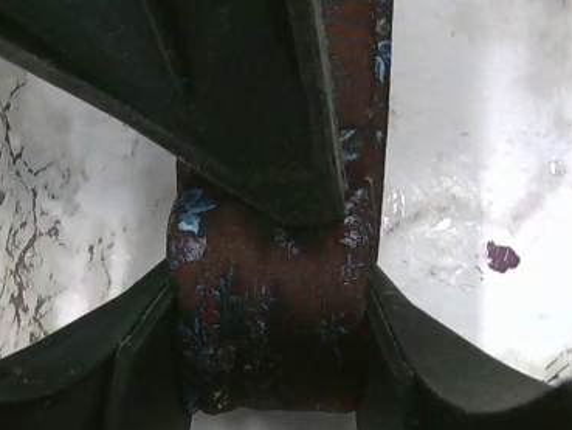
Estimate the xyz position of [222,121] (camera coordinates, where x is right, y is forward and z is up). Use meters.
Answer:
(-0.010, 0.100, 0.015)

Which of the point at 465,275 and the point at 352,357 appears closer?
the point at 352,357

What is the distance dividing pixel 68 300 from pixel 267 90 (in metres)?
0.086

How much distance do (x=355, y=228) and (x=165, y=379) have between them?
0.044 meters

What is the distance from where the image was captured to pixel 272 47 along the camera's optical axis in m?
0.090

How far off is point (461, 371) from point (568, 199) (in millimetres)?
102

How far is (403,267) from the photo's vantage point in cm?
15.6

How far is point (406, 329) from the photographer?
0.310ft

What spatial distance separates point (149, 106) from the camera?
99mm

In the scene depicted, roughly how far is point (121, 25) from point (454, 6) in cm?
11.2

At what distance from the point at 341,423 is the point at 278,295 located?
0.054 m

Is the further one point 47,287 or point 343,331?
point 47,287

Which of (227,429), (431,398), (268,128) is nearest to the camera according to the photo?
(431,398)

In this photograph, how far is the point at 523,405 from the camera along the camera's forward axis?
0.039m

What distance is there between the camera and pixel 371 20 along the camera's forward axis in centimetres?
12.6

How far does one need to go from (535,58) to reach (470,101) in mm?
24

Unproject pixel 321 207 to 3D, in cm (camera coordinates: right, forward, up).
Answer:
(0.7, 11.1, 0.1)

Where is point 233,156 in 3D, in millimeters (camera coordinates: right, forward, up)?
(-9, 104, 10)

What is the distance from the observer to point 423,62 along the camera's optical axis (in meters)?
0.165

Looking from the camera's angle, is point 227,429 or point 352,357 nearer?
point 352,357

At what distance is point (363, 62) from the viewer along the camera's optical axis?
0.125 metres

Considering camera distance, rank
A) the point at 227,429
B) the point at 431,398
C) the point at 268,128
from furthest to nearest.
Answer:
1. the point at 227,429
2. the point at 268,128
3. the point at 431,398

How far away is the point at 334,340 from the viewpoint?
0.112m
